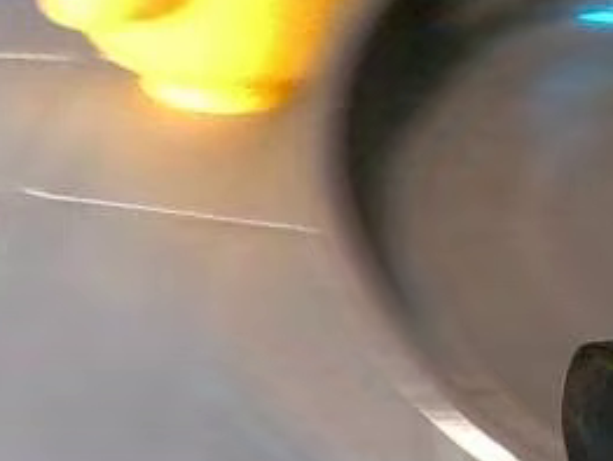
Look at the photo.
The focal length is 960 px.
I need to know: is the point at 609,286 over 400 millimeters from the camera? no
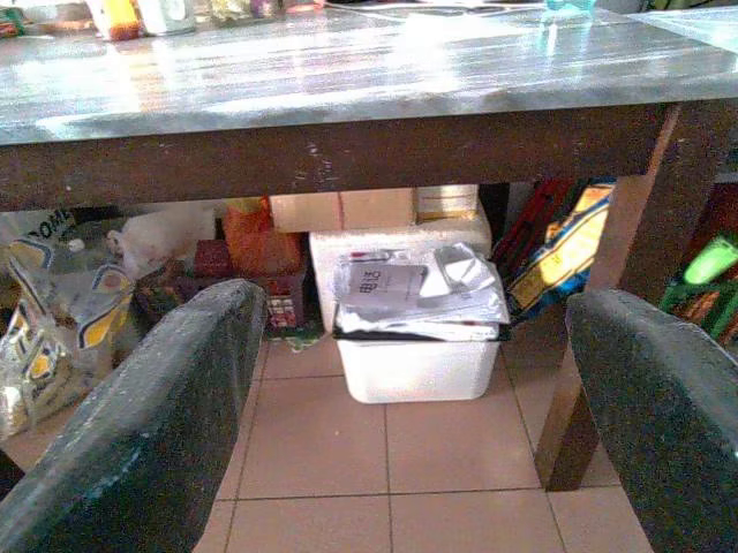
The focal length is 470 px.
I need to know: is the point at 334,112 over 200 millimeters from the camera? yes
